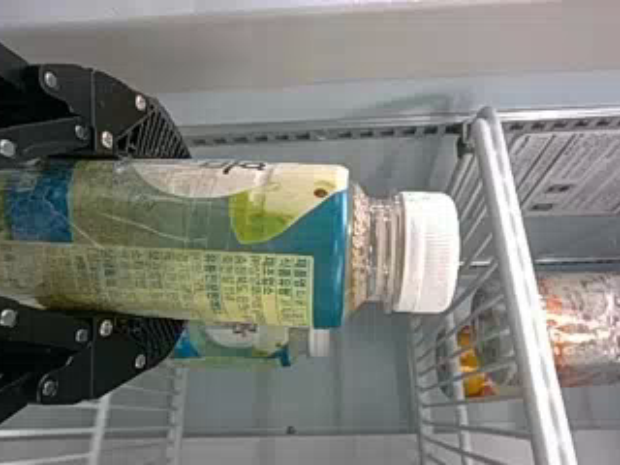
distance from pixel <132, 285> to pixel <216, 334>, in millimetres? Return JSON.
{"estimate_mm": 239}
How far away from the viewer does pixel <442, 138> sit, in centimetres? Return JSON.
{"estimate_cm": 28.5}
